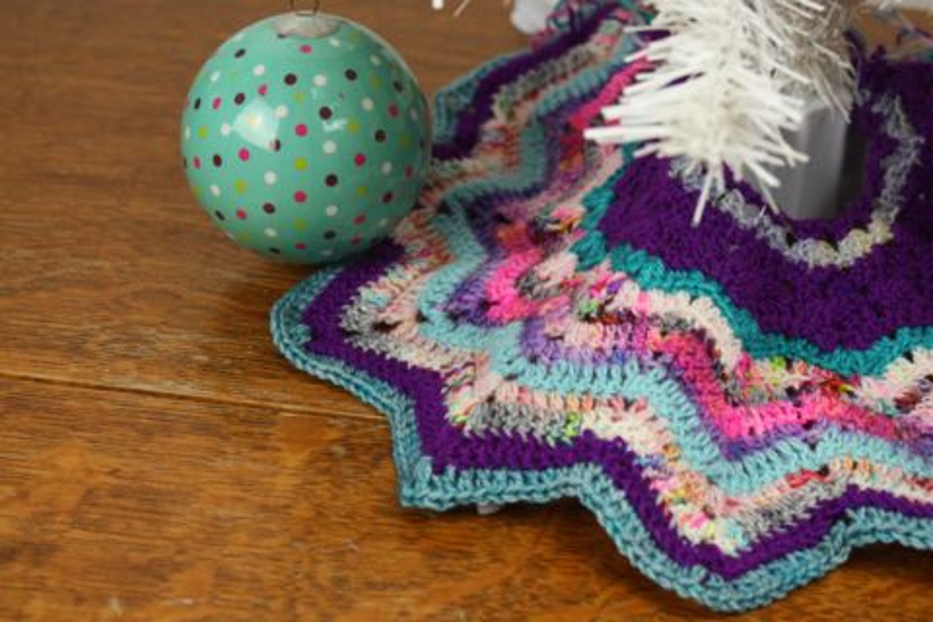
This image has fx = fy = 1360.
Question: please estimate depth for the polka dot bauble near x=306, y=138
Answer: 40.3 centimeters.

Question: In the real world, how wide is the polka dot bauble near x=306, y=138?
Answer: 7.5 centimeters.

